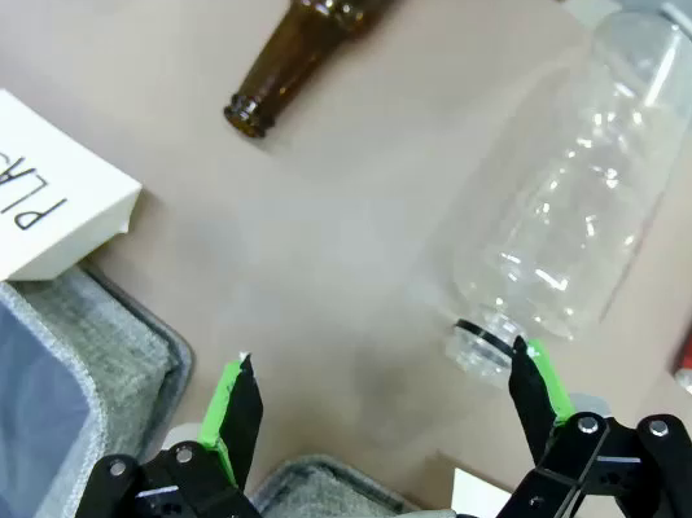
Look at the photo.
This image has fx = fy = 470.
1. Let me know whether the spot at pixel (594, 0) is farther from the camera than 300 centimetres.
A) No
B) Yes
A
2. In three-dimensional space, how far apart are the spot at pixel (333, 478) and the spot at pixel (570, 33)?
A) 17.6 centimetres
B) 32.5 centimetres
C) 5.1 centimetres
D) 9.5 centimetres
B
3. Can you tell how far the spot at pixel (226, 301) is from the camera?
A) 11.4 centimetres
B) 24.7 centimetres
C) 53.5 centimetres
B
